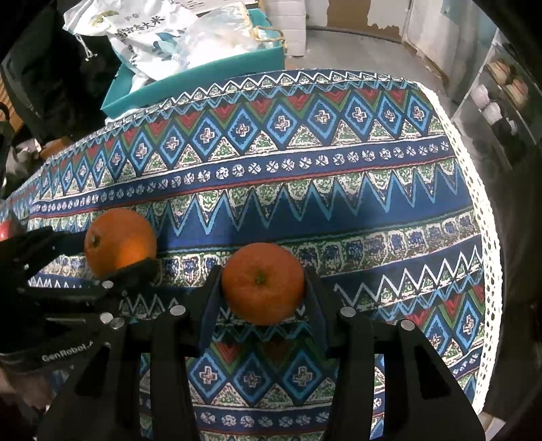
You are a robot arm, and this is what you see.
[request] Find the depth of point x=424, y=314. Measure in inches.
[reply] 4.4 in
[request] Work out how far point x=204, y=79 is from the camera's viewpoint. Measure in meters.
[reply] 0.281 m
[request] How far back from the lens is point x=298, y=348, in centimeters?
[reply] 12.6 cm
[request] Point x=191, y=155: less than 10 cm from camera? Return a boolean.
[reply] false
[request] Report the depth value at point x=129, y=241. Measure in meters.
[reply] 0.123 m
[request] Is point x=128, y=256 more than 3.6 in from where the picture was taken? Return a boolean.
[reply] true
